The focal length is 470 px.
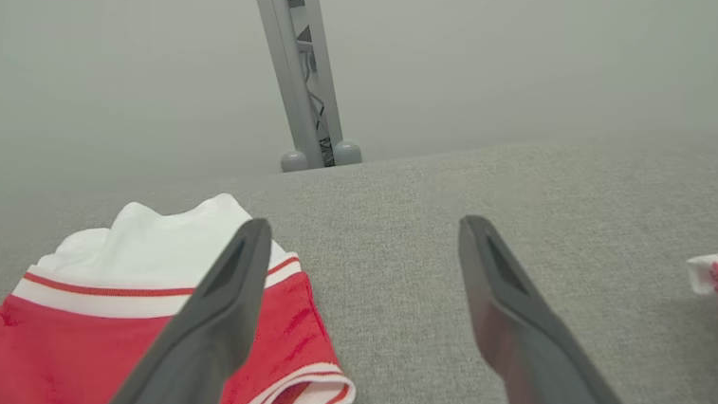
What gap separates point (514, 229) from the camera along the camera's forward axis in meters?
0.267

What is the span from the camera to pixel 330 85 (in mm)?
619

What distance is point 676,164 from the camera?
308 mm

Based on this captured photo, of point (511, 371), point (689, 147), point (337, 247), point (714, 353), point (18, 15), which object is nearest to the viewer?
point (511, 371)

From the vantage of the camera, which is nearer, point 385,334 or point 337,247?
point 385,334

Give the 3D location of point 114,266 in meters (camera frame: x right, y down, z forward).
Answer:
(-0.138, 0.036, 0.263)

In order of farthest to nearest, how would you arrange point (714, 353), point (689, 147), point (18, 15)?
1. point (18, 15)
2. point (689, 147)
3. point (714, 353)

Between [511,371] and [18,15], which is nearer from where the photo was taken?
[511,371]

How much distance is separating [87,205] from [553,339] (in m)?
0.384

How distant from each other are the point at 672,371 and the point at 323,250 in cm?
17.2

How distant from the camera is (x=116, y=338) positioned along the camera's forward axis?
22.0 cm

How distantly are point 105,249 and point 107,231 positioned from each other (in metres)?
0.030

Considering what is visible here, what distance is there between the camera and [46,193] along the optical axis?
680mm

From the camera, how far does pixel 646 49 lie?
590mm

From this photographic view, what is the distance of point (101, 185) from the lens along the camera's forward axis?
67.9 cm

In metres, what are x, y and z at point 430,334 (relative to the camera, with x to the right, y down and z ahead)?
(0.032, 0.059, 0.210)

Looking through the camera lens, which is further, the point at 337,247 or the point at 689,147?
the point at 689,147

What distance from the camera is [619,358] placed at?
0.190 metres

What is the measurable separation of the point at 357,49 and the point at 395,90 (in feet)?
0.244

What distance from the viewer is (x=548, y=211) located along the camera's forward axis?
0.913 feet

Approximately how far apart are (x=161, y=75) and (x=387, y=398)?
548mm

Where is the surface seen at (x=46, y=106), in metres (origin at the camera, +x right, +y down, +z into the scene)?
(-0.418, -0.128, 0.614)

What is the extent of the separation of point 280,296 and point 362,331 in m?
0.043
